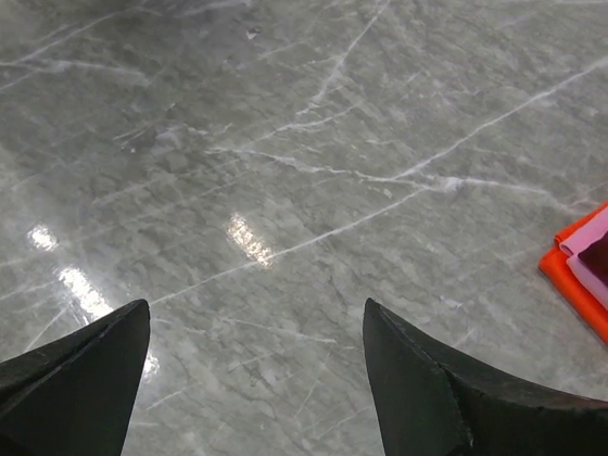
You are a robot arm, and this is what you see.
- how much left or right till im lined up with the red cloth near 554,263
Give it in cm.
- right: 22.7 cm
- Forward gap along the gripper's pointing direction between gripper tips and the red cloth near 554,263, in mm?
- 129 mm
